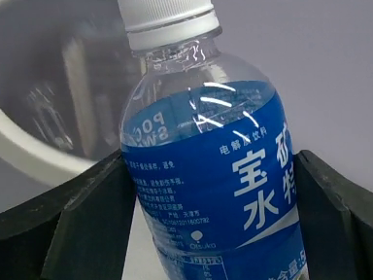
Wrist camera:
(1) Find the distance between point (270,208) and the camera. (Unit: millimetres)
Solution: about 127 mm
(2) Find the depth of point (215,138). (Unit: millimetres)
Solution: about 115 mm
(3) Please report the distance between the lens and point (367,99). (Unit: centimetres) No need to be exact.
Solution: about 68 cm
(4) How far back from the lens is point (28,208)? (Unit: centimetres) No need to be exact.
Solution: about 10 cm
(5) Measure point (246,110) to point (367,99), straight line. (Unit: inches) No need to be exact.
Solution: about 25 in
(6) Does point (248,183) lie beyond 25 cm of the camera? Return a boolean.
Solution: false
